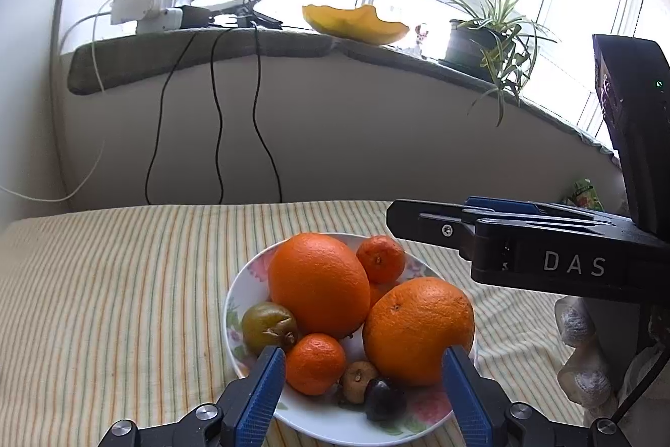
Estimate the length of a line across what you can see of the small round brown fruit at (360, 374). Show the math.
True span ≈ 2.7 cm
Edges: (346, 400), (368, 361)
Span in pixels = √((368 − 346)² + (400 − 361)²) = 45 px
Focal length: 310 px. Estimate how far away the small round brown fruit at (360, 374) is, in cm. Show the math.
Depth = focal length × true span / span in pixels = 310 × 2.7 / 45 = 18.6 cm
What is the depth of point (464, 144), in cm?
55.3
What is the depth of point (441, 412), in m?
0.17
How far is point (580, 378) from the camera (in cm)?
11.9
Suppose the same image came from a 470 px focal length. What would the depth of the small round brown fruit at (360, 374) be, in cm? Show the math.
Depth = focal length × true span / span in pixels = 470 × 2.7 / 45 = 28.2 cm
